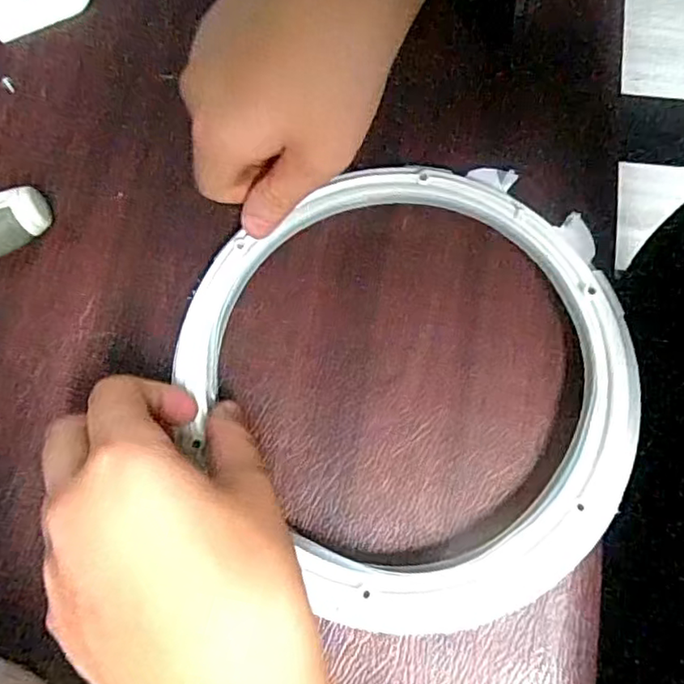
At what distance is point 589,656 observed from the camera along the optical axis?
252 mm

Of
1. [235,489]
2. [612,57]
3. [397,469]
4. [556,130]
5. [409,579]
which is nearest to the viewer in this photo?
[235,489]

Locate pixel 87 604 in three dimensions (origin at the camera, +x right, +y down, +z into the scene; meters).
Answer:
(-0.074, 0.076, 0.183)

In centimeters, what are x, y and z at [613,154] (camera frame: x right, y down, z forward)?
(19.3, -13.4, 43.4)

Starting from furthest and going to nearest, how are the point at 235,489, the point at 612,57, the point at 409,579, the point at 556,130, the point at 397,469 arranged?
the point at 556,130 → the point at 612,57 → the point at 397,469 → the point at 409,579 → the point at 235,489

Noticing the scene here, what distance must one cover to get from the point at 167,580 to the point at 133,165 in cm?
21.4

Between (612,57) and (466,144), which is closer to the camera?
(612,57)

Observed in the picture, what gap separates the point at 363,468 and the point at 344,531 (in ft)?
0.090

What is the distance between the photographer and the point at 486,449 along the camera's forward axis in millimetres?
272

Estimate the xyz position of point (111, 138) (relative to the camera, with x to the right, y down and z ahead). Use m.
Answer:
(-0.120, -0.105, 0.315)

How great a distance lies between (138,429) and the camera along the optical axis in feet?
0.651

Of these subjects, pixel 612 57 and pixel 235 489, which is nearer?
pixel 235 489

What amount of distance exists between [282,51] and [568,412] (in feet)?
0.621

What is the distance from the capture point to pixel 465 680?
0.827ft

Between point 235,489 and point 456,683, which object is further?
point 456,683

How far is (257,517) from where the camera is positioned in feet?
0.638

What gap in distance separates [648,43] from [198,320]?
1.457 feet

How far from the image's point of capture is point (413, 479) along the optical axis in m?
0.271

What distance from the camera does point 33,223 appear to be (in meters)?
0.287

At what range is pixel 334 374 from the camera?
283 mm

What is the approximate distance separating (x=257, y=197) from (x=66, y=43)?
17.3 centimetres

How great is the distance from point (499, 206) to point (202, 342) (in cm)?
14.8

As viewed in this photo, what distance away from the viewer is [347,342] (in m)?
0.288
